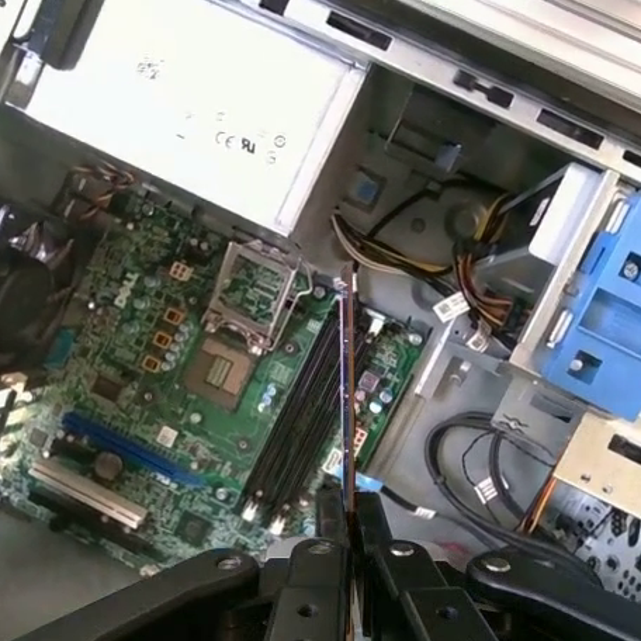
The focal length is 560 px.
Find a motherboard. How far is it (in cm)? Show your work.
Position in the image: (176, 401)
Endpoints: (124, 561), (262, 245)
Size in the image = sqrt((262 - 124)^2 + (561 - 245)^2) = 345 px
Actual size ≈ 24.6 cm
Depth = focal length * actual size / size in the image = 560 * 24.6 / 345 = 39.9 cm
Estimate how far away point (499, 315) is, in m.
0.350
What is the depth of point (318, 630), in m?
0.083
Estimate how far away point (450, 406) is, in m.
0.390
